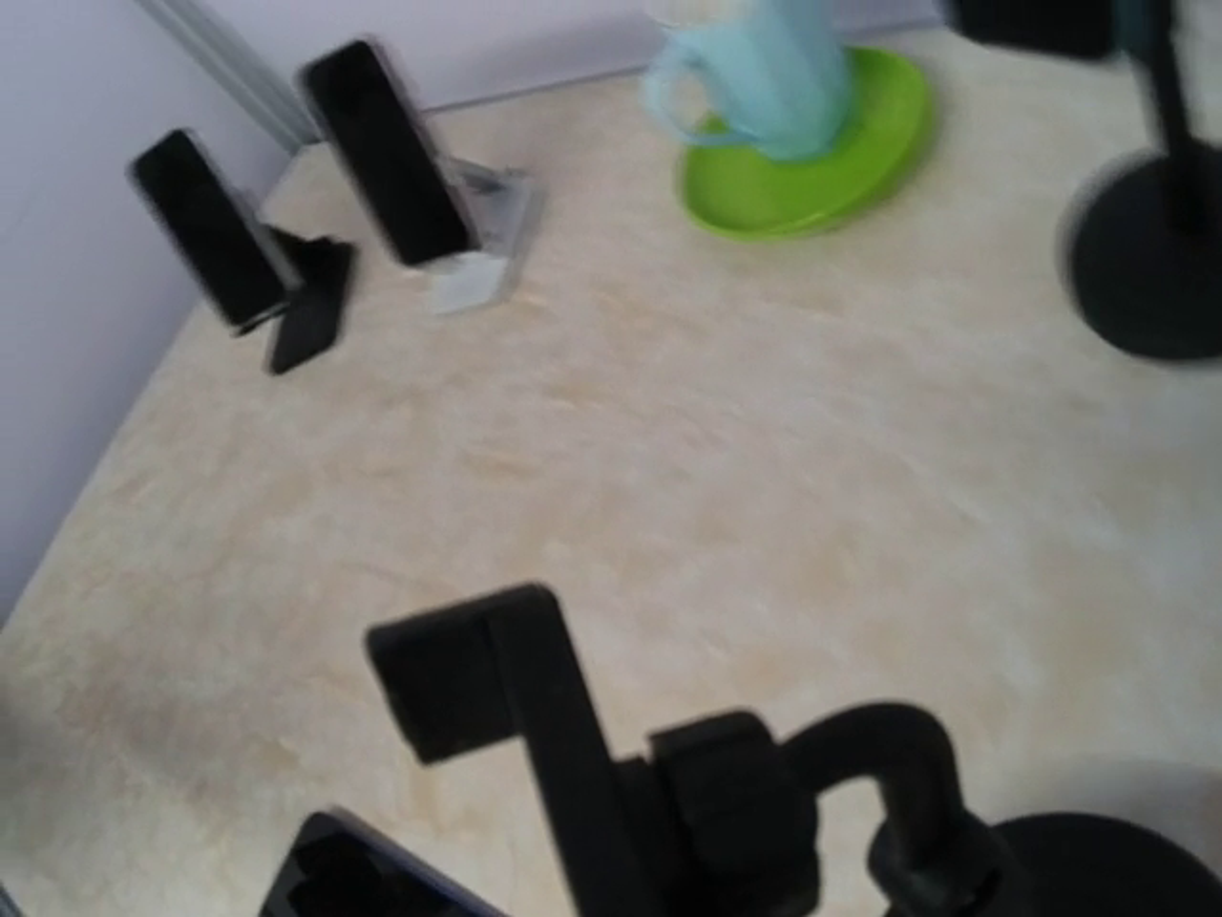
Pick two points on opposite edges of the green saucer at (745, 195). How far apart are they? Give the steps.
True size ~ 14.5 cm
Edge pixels: (700, 225), (929, 87)
Size in the image = sqrt((929 - 700)**2 + (225 - 87)**2) = 267 px
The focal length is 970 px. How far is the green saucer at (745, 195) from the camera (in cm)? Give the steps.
Distance from the camera = focal length * true size / size in the image = 970 * 14.5 / 267 = 52.7 cm
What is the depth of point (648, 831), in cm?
9.6
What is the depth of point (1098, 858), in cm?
25.5
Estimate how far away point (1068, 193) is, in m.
0.424
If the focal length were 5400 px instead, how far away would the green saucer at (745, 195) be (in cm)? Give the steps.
Distance from the camera = focal length * true size / size in the image = 5400 * 14.5 / 267 = 293.3 cm
